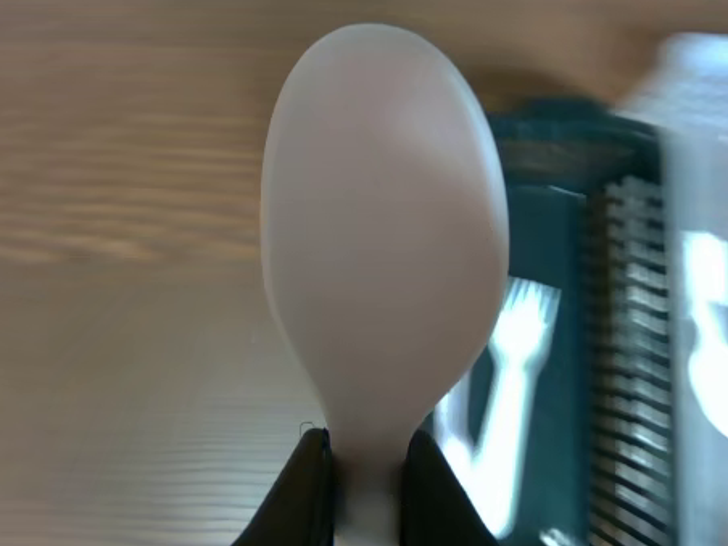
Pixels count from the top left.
<question>Out of pixel (x=405, y=442) and pixel (x=587, y=208), which one is the farther away?</question>
<answer>pixel (x=587, y=208)</answer>
<question>So how far away from us is pixel (x=609, y=44) in this picture, in millimetres?</question>
<answer>371 mm</answer>
<question>What distance separates pixel (x=488, y=443) from the camera, in millimetres?</question>
<answer>334 mm</answer>
<question>i need the depth for pixel (x=572, y=326)
(Unit: millimetres)</question>
<answer>345 mm</answer>
<question>How far off is pixel (x=714, y=171) from whoever took this picture, in millimetres?</question>
<answer>369 mm</answer>
